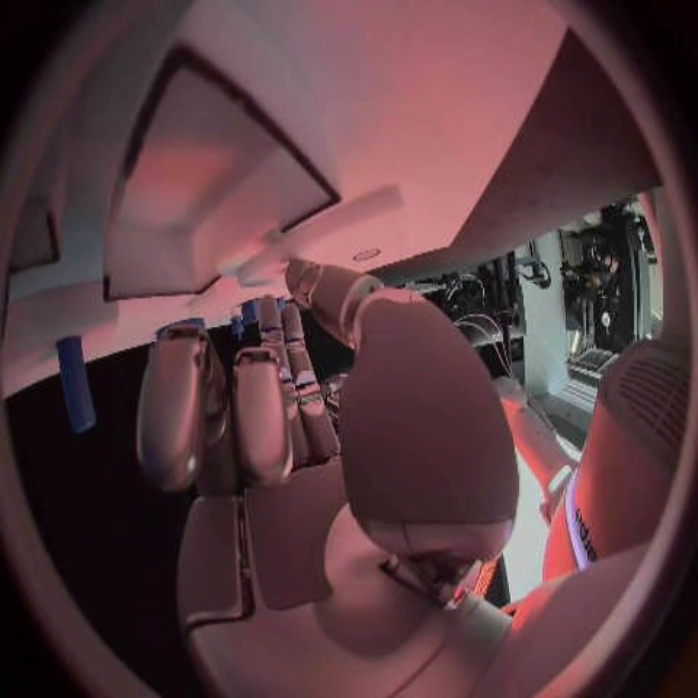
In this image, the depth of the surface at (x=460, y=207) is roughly 10.1 cm.
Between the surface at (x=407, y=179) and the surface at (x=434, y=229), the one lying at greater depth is the surface at (x=434, y=229).
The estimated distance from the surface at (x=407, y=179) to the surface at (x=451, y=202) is 4.5 cm.
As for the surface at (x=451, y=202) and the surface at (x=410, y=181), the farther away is the surface at (x=451, y=202).
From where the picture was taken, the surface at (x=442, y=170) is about 6.5 cm away.
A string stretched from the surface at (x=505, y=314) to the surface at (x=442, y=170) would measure 60.9 cm.
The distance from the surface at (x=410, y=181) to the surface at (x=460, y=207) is 5.7 cm.
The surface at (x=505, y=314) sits 47.5 cm from the camera.
